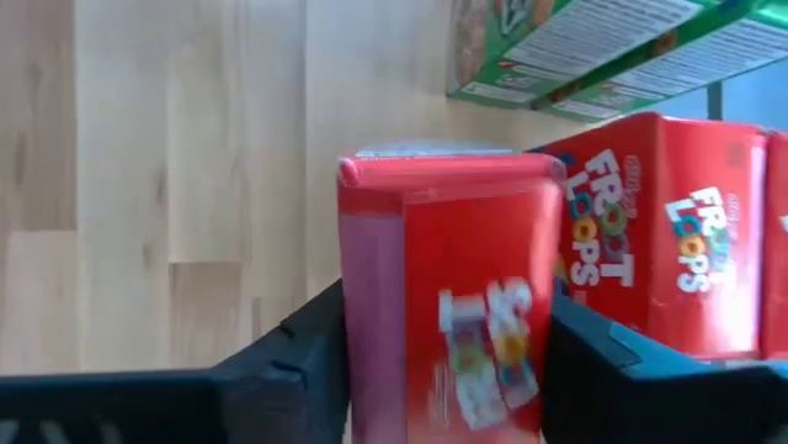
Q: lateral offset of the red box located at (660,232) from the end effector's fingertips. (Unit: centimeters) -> Right 6.0 cm
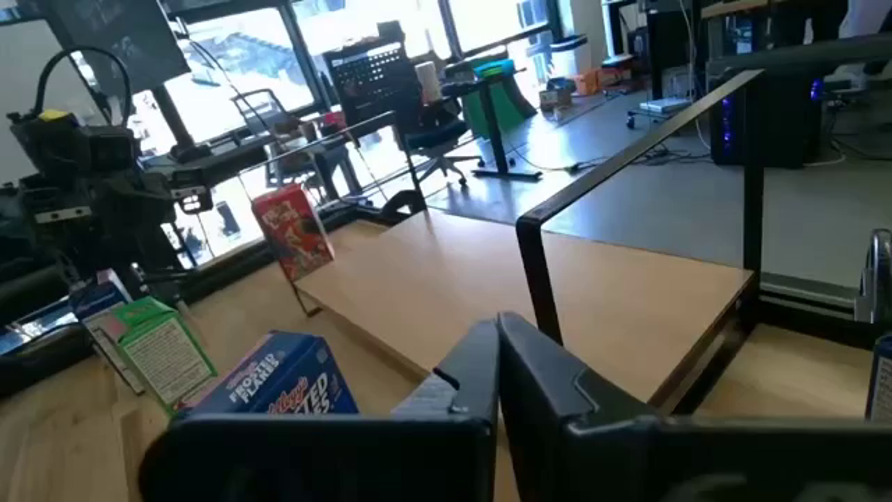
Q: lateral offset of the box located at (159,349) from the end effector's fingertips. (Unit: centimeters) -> Left 22.8 cm
